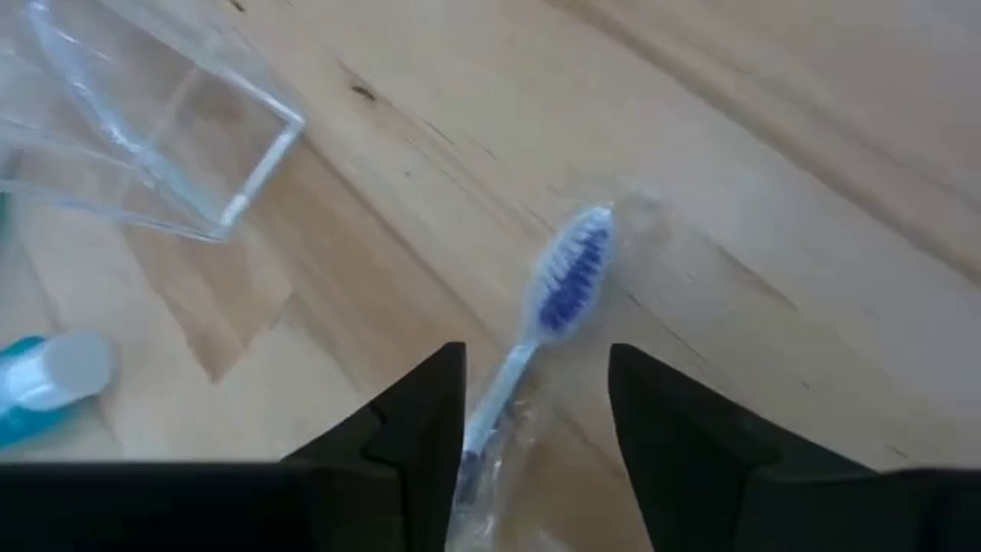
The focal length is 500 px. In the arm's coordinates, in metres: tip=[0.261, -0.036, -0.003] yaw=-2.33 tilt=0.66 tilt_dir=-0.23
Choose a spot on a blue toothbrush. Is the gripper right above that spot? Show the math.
Blue toothbrush: at (564, 285)
Spot straight below the gripper: (552, 364)
Offset right in the picture: about 0.005 m
Offset up in the picture: about 0.018 m
Picture right, in the arm's axes = (cos(yaw), sin(yaw)) = (cos(-2.33), sin(-2.33)) = (-0.688, -0.725)
Picture up, in the arm's axes = (-sin(yaw), cos(yaw)) = (0.725, -0.688)
Move = offset right * picture right + offset up * picture up = 0.005 * (-0.688, -0.725) + 0.018 * (0.725, -0.688) = (0.010, -0.016) m
Target = tip + move = (0.261, -0.036) + (0.010, -0.016) = (0.271, -0.052) m
Distance to move = sqrt(0.010^2 + (-0.016)^2) = 0.019 m
Lined up (within 0.02 m)? 0.019 < 0.02, so yes
